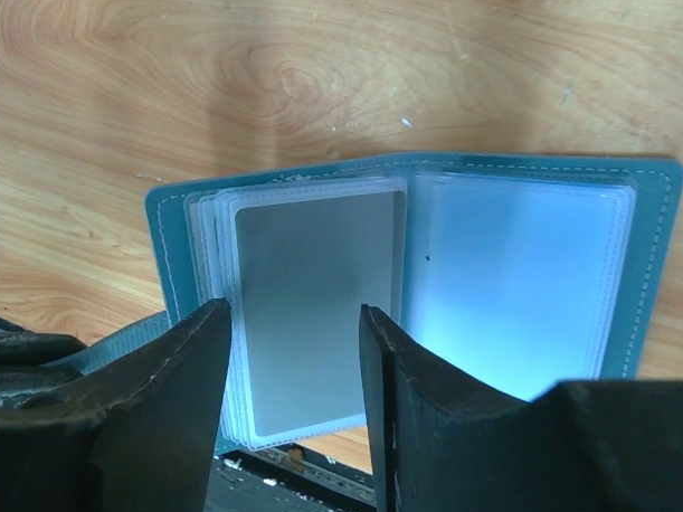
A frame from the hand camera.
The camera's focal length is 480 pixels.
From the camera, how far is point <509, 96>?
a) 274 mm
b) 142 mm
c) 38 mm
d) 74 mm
b)
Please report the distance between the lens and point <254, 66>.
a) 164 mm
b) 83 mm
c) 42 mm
a)
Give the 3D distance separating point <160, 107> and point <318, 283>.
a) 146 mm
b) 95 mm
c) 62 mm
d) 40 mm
b)
